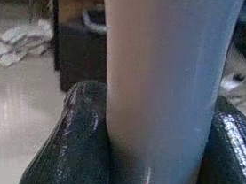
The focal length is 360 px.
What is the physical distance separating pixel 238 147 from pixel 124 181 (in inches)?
0.91

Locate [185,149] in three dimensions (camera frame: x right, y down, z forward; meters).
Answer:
(0.011, 0.010, 0.068)

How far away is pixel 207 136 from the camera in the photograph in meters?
0.073

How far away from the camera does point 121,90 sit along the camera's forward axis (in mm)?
63

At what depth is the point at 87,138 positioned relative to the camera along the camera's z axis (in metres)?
0.065

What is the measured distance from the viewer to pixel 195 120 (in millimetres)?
65

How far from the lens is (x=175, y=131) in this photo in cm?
6.4

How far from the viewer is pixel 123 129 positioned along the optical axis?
0.220 feet

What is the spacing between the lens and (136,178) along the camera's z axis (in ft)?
0.235

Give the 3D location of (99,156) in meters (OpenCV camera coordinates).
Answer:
(-0.004, 0.011, 0.061)

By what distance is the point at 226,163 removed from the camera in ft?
0.225

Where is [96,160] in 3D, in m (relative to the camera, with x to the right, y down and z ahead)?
(-0.004, 0.011, 0.060)

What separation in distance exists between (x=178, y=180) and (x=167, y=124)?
15 millimetres

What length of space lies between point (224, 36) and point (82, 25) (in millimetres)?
1147

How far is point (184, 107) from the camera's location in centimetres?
6.2
